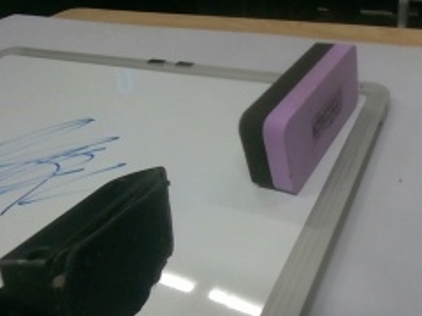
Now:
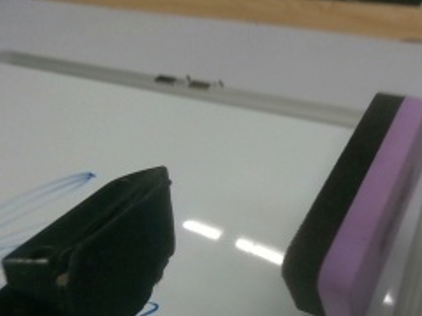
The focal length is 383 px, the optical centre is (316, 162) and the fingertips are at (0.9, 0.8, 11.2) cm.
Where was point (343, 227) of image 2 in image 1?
[282, 101]
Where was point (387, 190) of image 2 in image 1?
[314, 85]
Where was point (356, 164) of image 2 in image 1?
[295, 74]
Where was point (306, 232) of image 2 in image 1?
[257, 103]
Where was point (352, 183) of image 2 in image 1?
[291, 83]
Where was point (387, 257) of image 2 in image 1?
[321, 154]
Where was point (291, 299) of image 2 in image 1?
[246, 167]
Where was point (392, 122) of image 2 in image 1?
[324, 56]
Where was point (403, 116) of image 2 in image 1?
[332, 53]
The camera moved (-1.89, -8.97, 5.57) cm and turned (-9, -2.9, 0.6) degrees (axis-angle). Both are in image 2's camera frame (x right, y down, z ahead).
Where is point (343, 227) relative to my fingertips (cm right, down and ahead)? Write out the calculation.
Match in image 1: (282, 101)
Lens distortion: small
Without the rotation = (282, 101) rotated by (9, 2.9, -0.6) degrees = (300, 38)
Shift in y = 38 − 227 = -189 px
Pixels from centre = 38 − 162 = -124 px
Depth = (focal length × move down − pixels from centre × move ahead) / shift = (383 × (-8.97) − (-124) × 5.57) / (-189) = (-3435.51 − (-690.68)) / (-189) = -2744.83 / (-189) = 14.5 cm
Right of the camera = (x − centre x) × depth / focal length = (343 − 316) × 14.5 / 383 = 1.0 cm
Down from the camera = (y − centre y) × depth / focal length = (227 − 162) × 14.5 / 383 = 2.5 cm
Offset = (right, down, depth) − fingertips = (1.0, 2.5, 14.5) − (0.9, 0.8, 11.2) = (0.1, 1.7, 3.3) cm
Between the fingers? no
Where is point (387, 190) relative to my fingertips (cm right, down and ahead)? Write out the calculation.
Match in image 1: (314, 85)
Lens distortion: small
Without the rotation = (314, 85) rotated by (9, 2.9, -0.6) degrees = (333, 20)
Shift in y = 20 − 190 = -170 px
Pixels from centre = 20 − 162 = -142 px
Depth = (focal length × move down − pixels from centre × move ahead) / shift = (383 × (-8.97) − (-142) × 5.57) / (-170) = (-3435.51 − (-790.94)) / (-170) = -2644.57 / (-170) = 15.6 cm
Right of the camera = (x − centre x) × depth / focal length = (387 − 316) × 15.6 / 383 = 2.9 cm
Down from the camera = (y − centre y) × depth / focal length = (190 − 162) × 15.6 / 383 = 1.1 cm
Offset = (right, down, depth) − fingertips = (2.9, 1.1, 15.6) − (0.9, 0.8, 11.2) = (2.0, 0.3, 4.4) cm
Between the fingers? no
